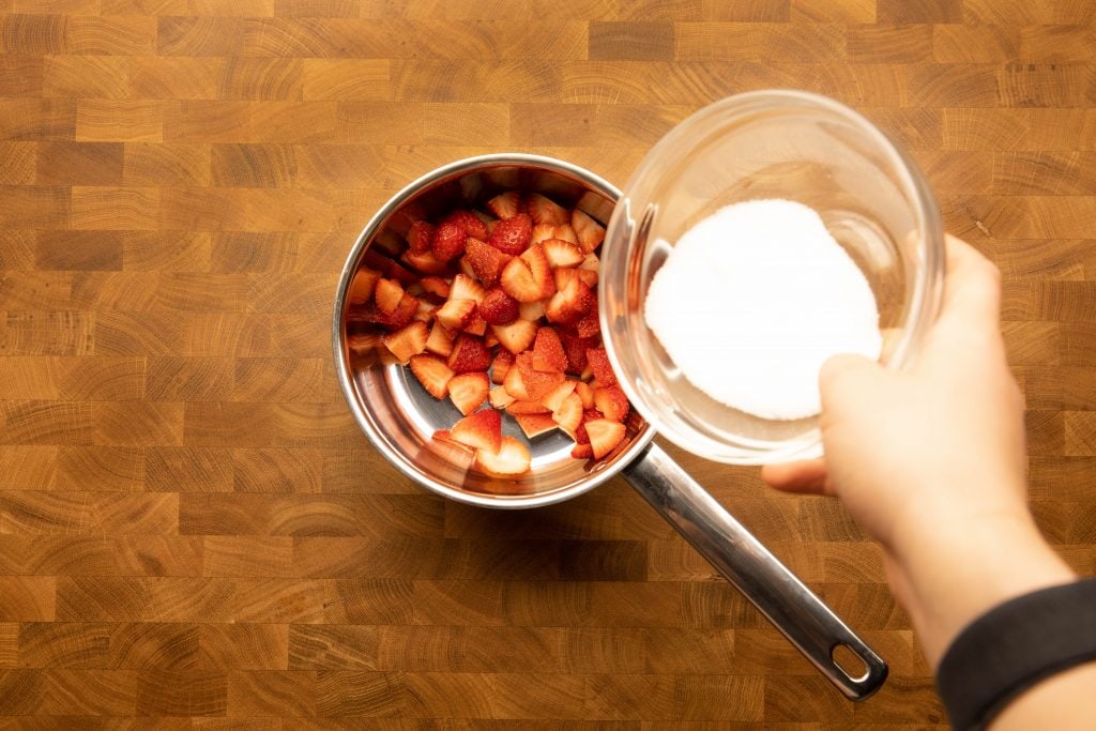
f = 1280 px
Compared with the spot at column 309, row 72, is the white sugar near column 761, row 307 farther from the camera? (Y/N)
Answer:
N
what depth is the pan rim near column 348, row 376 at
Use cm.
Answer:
57.3 cm
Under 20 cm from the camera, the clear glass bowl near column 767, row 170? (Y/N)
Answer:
N
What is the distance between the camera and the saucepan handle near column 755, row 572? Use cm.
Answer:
54.8 cm
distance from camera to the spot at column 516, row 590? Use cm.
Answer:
63.5 cm
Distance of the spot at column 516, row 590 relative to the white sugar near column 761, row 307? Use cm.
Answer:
21.0 cm
